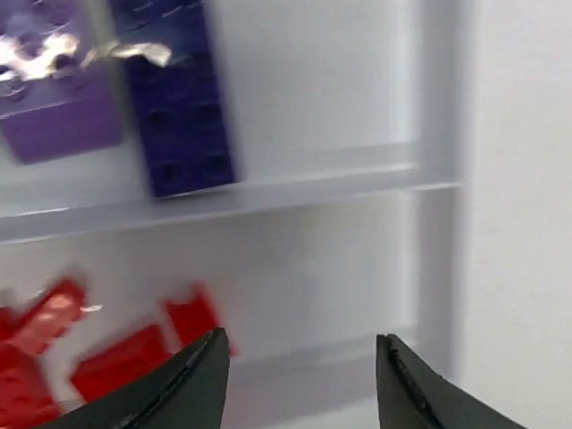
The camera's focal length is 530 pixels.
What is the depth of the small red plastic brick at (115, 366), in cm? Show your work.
True size: about 3.4 cm
Opposite edges: (77, 388), (163, 341)
Size in pixels = sqrt((163 - 77)^2 + (388 - 341)^2) = 98 px
Depth = focal length * true size / size in pixels = 530 * 3.4 / 98 = 18.4 cm
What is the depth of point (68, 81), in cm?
14.7
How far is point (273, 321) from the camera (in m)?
0.216
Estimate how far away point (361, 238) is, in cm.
21.8
